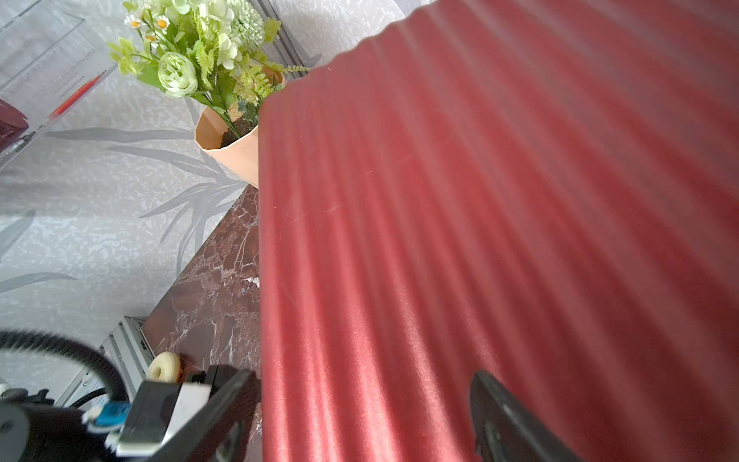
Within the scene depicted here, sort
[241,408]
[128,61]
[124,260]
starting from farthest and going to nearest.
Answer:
[124,260], [128,61], [241,408]

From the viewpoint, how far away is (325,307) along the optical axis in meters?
0.17

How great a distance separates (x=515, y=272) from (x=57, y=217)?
736mm

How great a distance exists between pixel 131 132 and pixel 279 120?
44.6 cm

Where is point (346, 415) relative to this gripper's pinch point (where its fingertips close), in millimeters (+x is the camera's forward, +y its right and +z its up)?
(44, -8, -41)

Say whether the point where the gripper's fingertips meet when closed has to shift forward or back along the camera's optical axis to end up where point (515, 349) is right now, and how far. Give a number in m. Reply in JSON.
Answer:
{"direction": "forward", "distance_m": 0.031}

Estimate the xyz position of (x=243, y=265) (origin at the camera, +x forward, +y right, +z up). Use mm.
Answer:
(554, -251, -65)

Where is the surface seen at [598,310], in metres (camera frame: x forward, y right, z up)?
(0.121, 0.111, -0.034)

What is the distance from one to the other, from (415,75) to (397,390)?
233 millimetres

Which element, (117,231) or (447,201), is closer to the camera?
(447,201)

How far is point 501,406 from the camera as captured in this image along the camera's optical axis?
0.244ft

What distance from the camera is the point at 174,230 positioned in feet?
2.10

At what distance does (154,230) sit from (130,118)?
0.23 m

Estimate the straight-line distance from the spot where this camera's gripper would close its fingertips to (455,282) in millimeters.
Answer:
79

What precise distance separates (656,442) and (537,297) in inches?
2.35

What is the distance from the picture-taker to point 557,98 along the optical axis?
0.17m

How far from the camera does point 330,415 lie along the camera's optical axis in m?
0.14

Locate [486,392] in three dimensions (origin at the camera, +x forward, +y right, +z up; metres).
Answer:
(0.083, 0.040, -0.048)

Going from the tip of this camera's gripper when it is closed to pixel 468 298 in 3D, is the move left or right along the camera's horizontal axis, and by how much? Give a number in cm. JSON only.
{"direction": "right", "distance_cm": 5.8}

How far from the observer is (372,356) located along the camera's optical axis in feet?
0.48

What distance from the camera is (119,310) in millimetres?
611

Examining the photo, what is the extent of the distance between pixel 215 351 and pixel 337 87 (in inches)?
18.85

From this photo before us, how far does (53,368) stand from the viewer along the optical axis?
1.811 feet

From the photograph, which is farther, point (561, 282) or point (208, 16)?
point (208, 16)

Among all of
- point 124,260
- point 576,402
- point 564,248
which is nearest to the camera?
point 576,402

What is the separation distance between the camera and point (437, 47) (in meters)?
0.24

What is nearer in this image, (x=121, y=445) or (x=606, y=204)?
(x=606, y=204)
